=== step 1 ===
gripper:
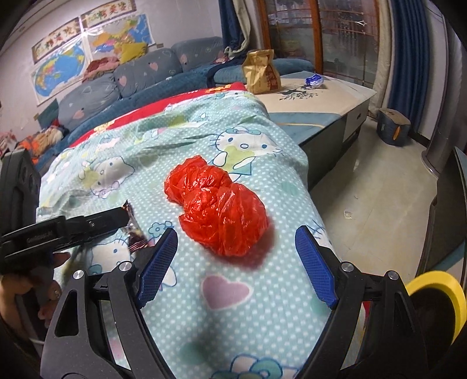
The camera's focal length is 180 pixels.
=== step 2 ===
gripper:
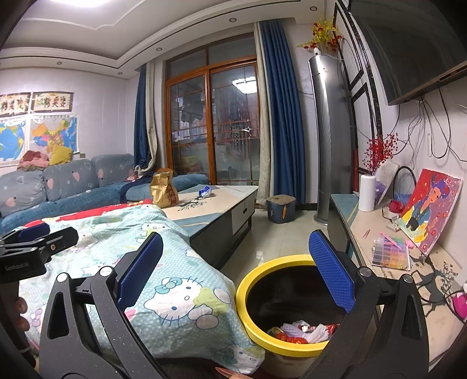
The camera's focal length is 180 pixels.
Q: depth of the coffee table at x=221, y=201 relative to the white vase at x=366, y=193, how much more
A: roughly 0.535 m
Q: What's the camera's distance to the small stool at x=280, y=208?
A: roughly 1.802 m
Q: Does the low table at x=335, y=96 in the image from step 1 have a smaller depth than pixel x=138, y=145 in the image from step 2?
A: yes
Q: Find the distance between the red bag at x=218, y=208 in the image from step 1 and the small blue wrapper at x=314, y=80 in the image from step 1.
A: roughly 1.108 m
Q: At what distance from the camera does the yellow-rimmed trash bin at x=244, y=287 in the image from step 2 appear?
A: roughly 0.318 m
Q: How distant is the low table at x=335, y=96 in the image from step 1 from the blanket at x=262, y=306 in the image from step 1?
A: roughly 1.044 m
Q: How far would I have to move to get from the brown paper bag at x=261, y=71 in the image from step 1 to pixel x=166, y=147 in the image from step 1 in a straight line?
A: roughly 0.786 m
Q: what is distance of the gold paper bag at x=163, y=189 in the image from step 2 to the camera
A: roughly 1.183 m
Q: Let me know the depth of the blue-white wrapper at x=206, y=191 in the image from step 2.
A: roughly 1.435 m
